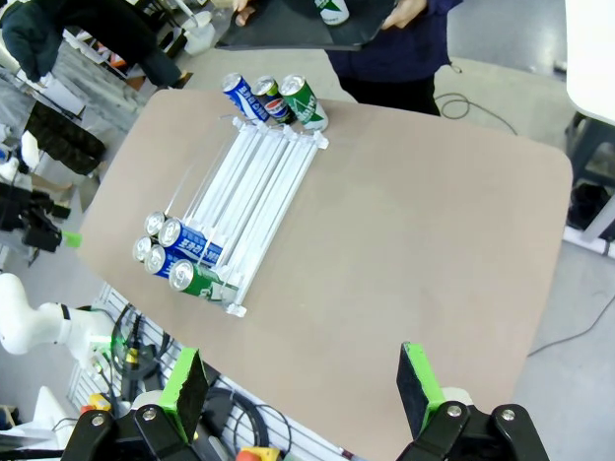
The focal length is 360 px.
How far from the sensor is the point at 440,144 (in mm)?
604

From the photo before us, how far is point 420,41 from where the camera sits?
2.416ft

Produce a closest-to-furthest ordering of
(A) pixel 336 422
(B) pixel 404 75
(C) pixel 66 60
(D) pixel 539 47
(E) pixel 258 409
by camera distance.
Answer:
(A) pixel 336 422 < (E) pixel 258 409 < (B) pixel 404 75 < (D) pixel 539 47 < (C) pixel 66 60

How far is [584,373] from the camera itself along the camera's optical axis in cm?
100.6

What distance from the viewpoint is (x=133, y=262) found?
818 millimetres

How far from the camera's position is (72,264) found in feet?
8.113

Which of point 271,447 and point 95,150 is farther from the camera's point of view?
point 95,150

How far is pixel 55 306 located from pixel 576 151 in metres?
1.884

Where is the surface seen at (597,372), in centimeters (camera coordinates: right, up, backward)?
(113.2, -54.4, -98.2)

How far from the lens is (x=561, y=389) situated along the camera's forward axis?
102.9 centimetres

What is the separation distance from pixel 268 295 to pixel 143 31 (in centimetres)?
230.5

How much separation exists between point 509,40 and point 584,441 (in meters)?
2.031

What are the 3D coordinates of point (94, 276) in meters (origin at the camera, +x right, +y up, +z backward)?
(-1.558, -0.324, -2.285)

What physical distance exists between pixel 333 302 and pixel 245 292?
0.172 meters

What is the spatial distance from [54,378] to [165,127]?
2.419m

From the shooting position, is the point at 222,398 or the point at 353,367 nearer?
the point at 353,367

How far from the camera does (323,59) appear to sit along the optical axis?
6.778ft

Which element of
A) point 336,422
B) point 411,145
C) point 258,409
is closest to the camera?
point 336,422

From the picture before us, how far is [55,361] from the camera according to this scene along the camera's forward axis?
2.169m

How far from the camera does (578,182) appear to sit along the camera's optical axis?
1.255 metres

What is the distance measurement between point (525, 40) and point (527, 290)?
1852 millimetres

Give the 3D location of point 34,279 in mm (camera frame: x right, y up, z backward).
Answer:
(-2639, -448, -2739)

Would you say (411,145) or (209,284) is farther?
(411,145)
